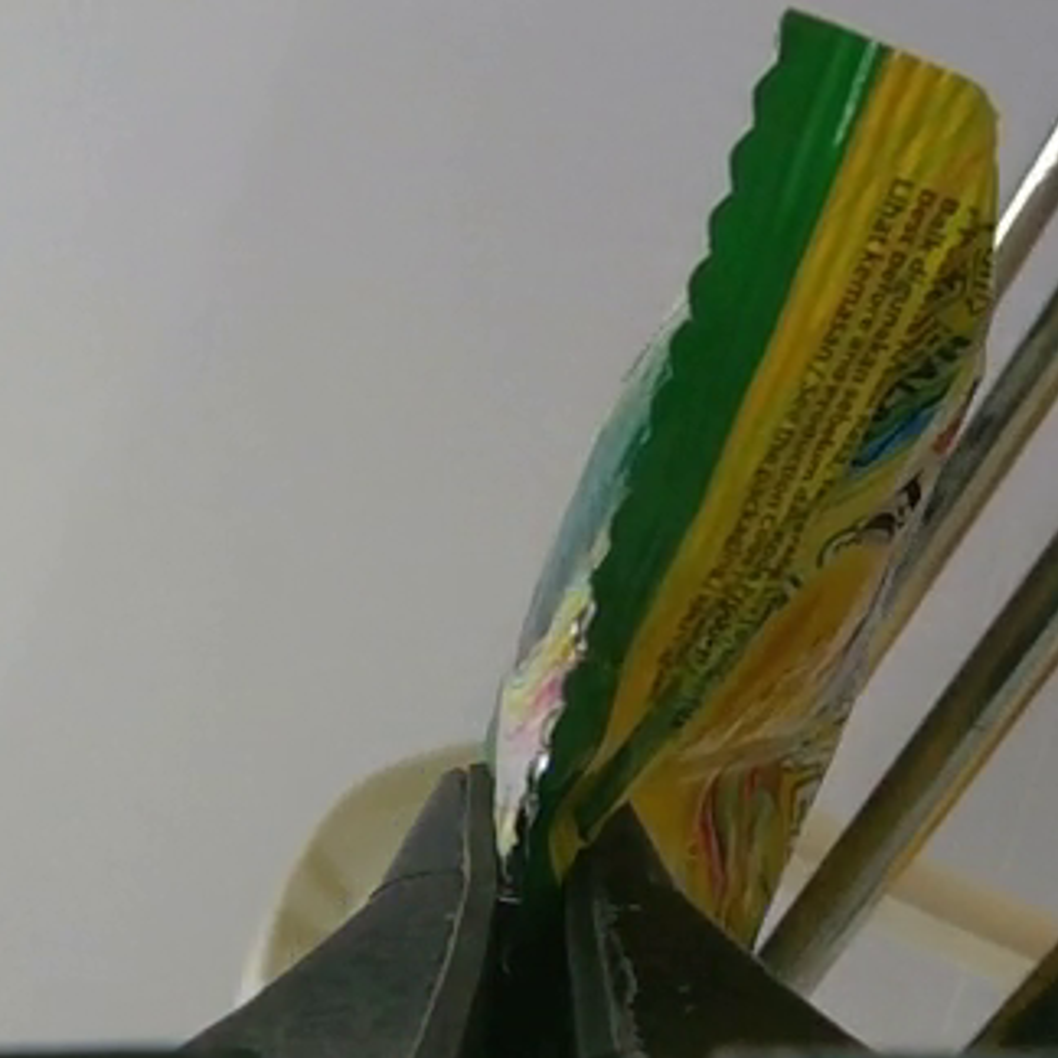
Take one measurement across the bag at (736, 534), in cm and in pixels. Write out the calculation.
Actual size ≈ 6.2 cm
Edges: (630, 801), (924, 64)
Apparent size = √((924 - 630)² + (801 - 64)²) = 793 px
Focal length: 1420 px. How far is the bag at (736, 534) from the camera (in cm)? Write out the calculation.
Distance = focal length · actual size / apparent size = 1420 · 6.2 / 793 = 11.1 cm
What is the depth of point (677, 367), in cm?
10.5
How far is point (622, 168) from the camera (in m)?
0.46
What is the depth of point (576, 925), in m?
0.10
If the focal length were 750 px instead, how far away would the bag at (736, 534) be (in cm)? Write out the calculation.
Distance = focal length · actual size / apparent size = 750 · 6.2 / 793 = 5.9 cm
